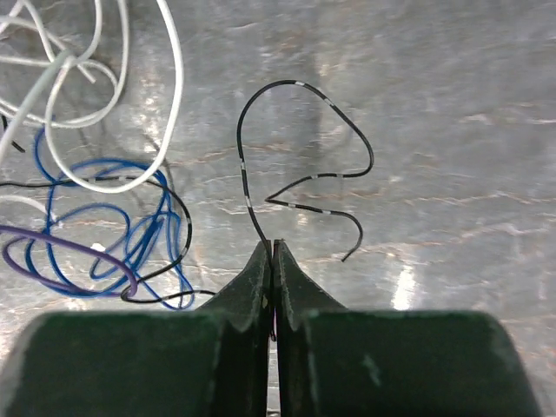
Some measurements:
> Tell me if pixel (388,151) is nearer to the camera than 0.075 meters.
No
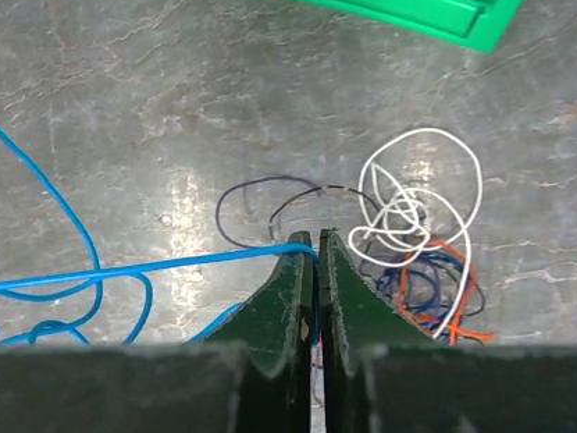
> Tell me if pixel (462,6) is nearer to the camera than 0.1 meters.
No
